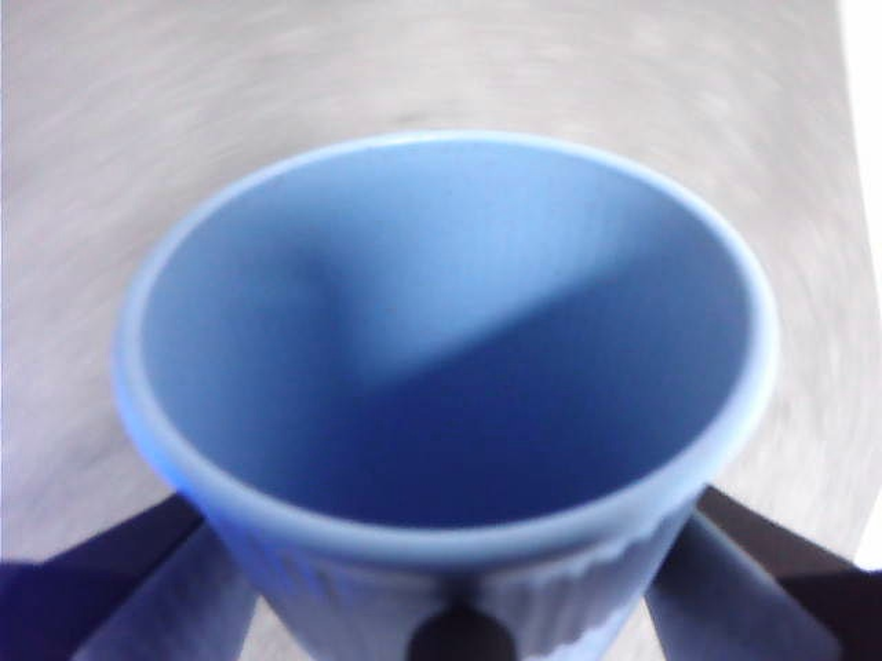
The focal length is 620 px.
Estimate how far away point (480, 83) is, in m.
0.271
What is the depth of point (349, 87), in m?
0.226
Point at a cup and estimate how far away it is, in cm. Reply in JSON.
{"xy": [445, 371], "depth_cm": 12.5}
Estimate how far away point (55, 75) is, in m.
0.163
